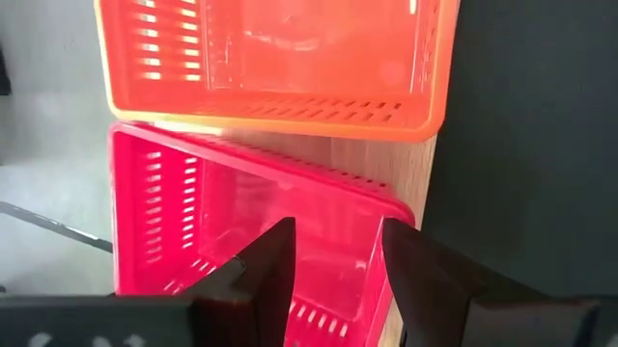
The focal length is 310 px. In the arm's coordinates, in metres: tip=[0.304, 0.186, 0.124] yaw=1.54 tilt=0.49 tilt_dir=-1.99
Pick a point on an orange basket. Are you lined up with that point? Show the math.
Orange basket: at (326, 67)
Going straight down, the gripper lands at: (393, 186)
Offset right in the picture: about -0.040 m
Offset up in the picture: about 0.070 m
Picture right, in the arm's axes = (cos(yaw), sin(yaw)) = (cos(1.54), sin(1.54)) = (0.031, 1.000)
Picture up, in the arm's axes = (-sin(yaw), cos(yaw)) = (-1.000, 0.031)
Move = offset right * picture right + offset up * picture up = -0.040 * (0.031, 1.000) + 0.070 * (-1.000, 0.031) = (-0.071, -0.038) m
New position = tip + move = (0.304, 0.186) + (-0.071, -0.038) = (0.233, 0.148) m
Distance to move = sqrt((-0.071)^2 + (-0.038)^2) = 0.081 m
Lined up (within 0.02 m)? 0.081 >= 0.02, so no
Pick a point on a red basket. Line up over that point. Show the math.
Red basket: at (207, 189)
Going straight down, the gripper lands at: (393, 186)
Offset right in the picture: about -0.137 m
Offset up in the picture: about -0.012 m
Picture right, in the arm's axes = (cos(yaw), sin(yaw)) = (cos(1.54), sin(1.54)) = (0.031, 1.000)
Picture up, in the arm's axes = (-sin(yaw), cos(yaw)) = (-1.000, 0.031)
Move = offset right * picture right + offset up * picture up = -0.137 * (0.031, 1.000) + (-0.012) * (-1.000, 0.031) = (0.008, -0.137) m
New position = tip + move = (0.304, 0.186) + (0.008, -0.137) = (0.312, 0.049) m
Distance to move = sqrt(0.008^2 + (-0.137)^2) = 0.137 m
Lined up before the move (within 0.02 m)? 0.137 >= 0.02, so no
